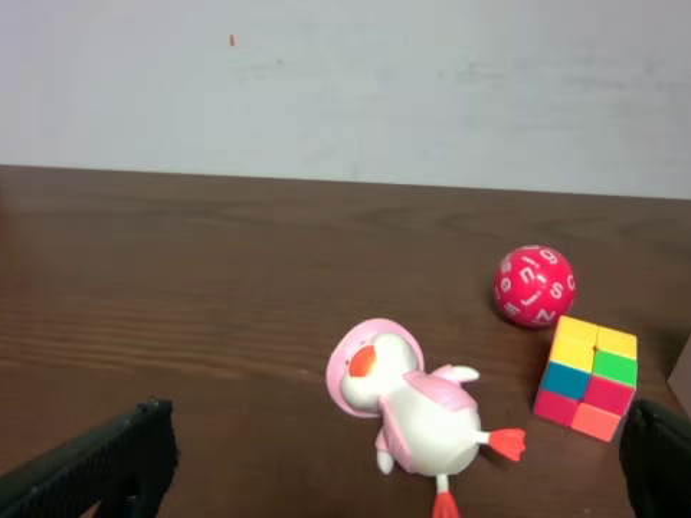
lateral gap to the colour cube ... 11.5cm right
end effector lateral offset to the red toy ... 10.5cm right
